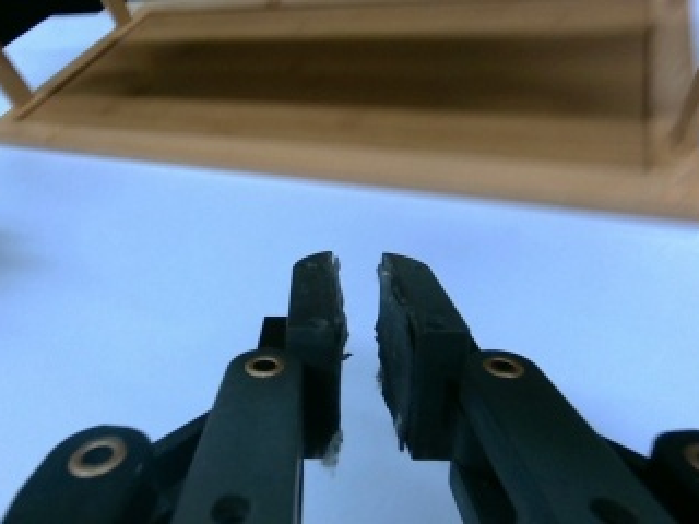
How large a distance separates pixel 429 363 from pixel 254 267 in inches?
6.31

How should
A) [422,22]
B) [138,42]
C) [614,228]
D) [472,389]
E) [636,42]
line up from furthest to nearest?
[138,42]
[422,22]
[636,42]
[614,228]
[472,389]

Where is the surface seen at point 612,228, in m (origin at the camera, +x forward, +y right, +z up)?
(0.207, 0.110, 0.014)

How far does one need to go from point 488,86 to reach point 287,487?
27.7 centimetres

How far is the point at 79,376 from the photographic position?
0.654 ft

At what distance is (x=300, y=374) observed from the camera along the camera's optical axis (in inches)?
2.75

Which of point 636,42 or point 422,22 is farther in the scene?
point 422,22

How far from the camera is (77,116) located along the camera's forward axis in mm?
347

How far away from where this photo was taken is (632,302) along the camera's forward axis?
0.18 m

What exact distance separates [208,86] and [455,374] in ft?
1.07

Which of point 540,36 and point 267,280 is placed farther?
point 540,36

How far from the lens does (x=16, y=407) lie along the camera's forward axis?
194 mm

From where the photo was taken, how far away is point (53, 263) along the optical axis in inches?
9.87

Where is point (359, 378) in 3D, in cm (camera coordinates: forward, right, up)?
(18.0, 0.3, -4.4)

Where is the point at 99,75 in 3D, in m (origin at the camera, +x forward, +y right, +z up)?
(0.389, -0.214, 0.160)

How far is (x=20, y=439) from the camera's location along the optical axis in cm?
18.3

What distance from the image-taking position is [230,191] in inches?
10.45

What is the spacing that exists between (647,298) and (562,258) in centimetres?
3.3

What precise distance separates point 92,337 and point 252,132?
152 mm

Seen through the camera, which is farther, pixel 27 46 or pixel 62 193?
pixel 27 46

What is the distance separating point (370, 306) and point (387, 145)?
10.4cm

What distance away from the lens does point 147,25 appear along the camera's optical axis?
17.54 inches

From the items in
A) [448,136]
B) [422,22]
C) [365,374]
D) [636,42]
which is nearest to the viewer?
[365,374]
